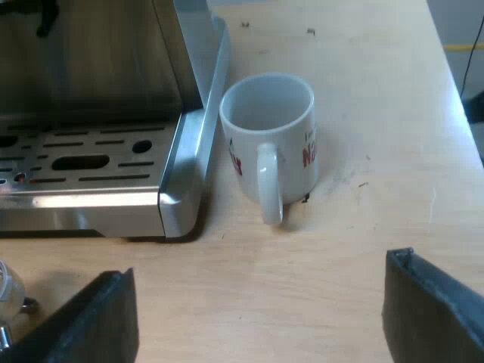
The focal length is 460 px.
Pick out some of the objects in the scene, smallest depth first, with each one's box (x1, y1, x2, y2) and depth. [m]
white mug: [219, 73, 318, 225]; 0.450 m
silver espresso machine: [0, 0, 230, 237]; 0.482 m

